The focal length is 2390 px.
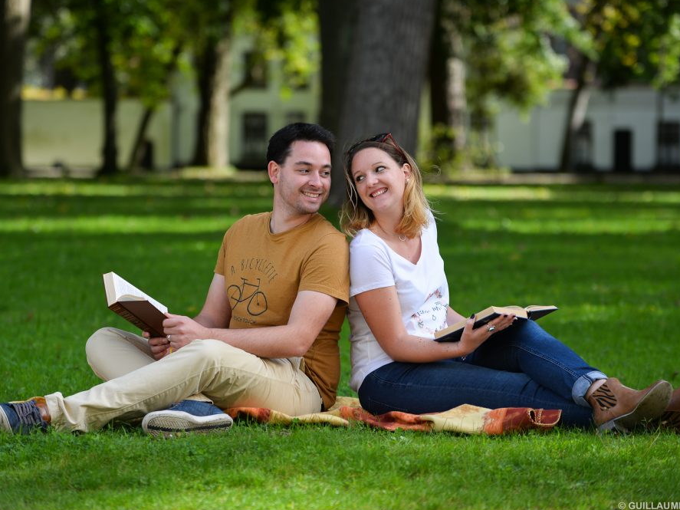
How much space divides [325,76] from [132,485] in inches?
1456

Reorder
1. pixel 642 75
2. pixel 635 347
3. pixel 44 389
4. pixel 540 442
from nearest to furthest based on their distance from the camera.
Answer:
pixel 540 442 < pixel 44 389 < pixel 635 347 < pixel 642 75

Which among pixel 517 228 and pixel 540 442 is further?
pixel 517 228

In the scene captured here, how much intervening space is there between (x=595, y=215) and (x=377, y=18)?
36.2ft

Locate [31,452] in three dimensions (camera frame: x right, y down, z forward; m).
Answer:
(-1.28, 0.82, 9.89)

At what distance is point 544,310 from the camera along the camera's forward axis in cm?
1114

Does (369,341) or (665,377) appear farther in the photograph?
(665,377)

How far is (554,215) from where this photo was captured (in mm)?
44171

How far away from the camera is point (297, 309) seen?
1079 cm

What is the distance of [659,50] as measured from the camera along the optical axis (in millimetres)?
64715

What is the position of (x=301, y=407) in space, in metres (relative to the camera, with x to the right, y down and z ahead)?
(-0.18, 0.73, 11.36)

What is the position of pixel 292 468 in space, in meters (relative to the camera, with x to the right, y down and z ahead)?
(-0.19, 0.84, 9.38)

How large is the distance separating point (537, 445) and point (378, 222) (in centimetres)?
168

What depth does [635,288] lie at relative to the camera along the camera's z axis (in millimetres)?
23761

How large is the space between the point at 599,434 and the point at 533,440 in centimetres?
35

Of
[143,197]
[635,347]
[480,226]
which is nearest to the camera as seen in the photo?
[635,347]

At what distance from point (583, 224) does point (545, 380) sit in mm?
29560

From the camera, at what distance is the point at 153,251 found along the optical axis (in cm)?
2899

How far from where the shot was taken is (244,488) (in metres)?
8.86

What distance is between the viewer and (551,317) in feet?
65.5

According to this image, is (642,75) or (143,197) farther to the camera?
(642,75)

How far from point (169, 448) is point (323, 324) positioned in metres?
1.22

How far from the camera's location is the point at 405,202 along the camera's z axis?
1131 cm
